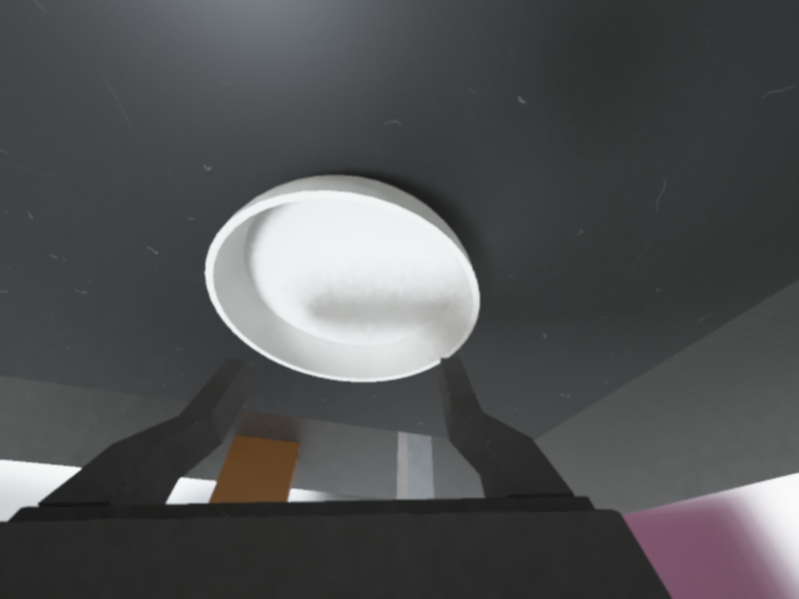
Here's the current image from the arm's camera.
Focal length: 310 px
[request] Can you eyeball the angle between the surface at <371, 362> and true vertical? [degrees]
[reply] 10
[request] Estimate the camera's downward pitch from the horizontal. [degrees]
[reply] 45
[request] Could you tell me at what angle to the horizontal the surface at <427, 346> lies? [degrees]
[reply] 79
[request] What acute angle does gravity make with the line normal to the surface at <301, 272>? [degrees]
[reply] 0
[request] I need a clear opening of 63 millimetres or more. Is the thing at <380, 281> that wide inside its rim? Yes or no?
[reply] yes
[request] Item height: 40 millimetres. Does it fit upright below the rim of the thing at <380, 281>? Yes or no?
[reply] no
